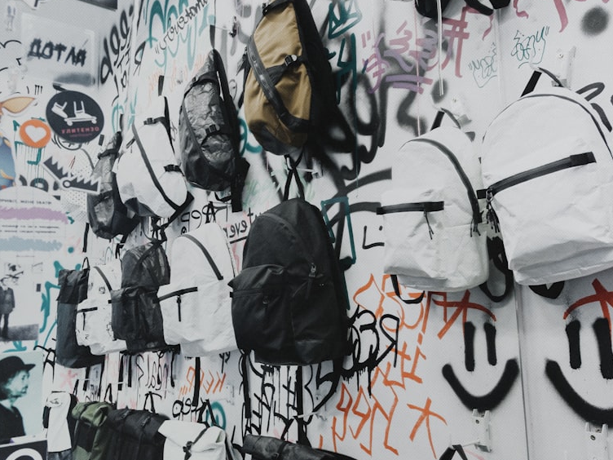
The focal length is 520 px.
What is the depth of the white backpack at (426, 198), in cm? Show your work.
Endpoints: (434, 127), (449, 292)
Actual size: about 34.9 cm
Apparent size = sqrt((449 - 434)^2 + (292 - 127)^2) = 166 px
Depth = focal length * actual size / apparent size = 520 * 34.9 / 166 = 109.3 cm
